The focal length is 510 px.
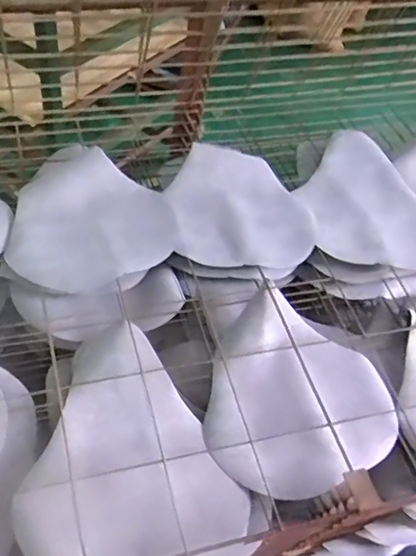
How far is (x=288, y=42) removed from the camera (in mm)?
869

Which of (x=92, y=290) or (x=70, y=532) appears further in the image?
(x=92, y=290)

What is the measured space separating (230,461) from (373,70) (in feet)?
2.601

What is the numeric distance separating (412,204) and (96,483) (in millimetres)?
663

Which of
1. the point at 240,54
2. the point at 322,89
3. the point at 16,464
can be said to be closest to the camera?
the point at 16,464

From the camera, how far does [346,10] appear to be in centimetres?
84.2

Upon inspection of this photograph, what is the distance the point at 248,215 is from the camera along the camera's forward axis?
0.796 meters

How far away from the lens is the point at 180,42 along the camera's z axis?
33.62 inches

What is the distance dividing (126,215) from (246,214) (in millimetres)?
186

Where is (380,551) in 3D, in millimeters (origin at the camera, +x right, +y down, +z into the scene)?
(264, 424, 819)

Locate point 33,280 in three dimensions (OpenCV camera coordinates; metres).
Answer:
(-0.231, 0.002, 0.646)

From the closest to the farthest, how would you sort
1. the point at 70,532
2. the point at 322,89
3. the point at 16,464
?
the point at 70,532 < the point at 16,464 < the point at 322,89

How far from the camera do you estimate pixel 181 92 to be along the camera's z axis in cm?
91.1

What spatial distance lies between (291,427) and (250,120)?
597 mm

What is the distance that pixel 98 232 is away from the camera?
0.702m

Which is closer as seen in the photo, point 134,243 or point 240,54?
point 134,243

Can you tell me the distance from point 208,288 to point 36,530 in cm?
38.6

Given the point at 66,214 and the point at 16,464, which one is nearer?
the point at 16,464

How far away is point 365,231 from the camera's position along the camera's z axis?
2.685 ft

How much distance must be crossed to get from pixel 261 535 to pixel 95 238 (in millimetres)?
419

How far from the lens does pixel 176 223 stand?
0.752 metres

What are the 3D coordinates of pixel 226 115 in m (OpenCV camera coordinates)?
(0.030, -0.298, 0.947)

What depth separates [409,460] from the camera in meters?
0.657
